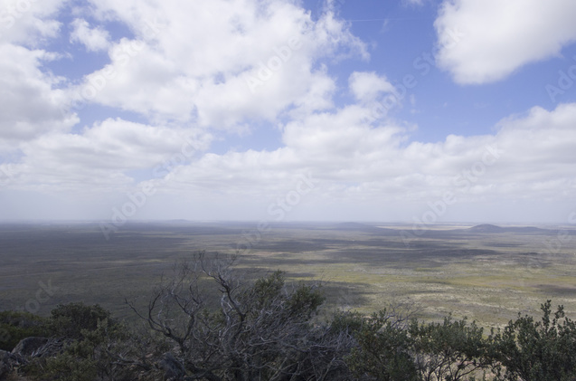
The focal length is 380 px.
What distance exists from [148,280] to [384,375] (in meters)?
40.8

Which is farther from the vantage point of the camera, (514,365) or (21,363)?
(21,363)

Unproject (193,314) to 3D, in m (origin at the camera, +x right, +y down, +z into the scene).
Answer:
(-1.69, 2.35, 7.27)

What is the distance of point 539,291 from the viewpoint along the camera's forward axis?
33.3 metres

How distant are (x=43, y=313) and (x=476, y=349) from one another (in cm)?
2847

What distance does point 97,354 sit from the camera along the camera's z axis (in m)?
9.57

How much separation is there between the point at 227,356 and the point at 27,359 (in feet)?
25.4

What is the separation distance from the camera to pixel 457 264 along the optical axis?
2316 inches

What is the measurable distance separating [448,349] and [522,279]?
43228mm

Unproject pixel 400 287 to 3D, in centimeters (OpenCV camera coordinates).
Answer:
(1188, 1029, 3766)

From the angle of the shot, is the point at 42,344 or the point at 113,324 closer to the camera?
the point at 42,344

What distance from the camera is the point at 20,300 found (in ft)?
109

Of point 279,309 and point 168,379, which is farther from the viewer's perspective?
point 279,309

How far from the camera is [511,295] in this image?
31.8 metres

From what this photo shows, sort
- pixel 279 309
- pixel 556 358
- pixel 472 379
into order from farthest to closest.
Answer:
pixel 279 309 > pixel 472 379 > pixel 556 358

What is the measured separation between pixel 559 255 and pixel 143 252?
280ft

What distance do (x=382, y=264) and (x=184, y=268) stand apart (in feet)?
183

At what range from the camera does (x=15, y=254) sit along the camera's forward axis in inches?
2964

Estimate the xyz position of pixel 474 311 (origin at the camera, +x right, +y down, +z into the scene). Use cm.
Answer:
(1377, 901, 2546)

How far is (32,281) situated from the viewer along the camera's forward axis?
43966mm

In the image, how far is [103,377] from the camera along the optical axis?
917cm

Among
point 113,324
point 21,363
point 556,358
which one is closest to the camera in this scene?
point 556,358

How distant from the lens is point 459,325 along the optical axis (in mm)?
7830
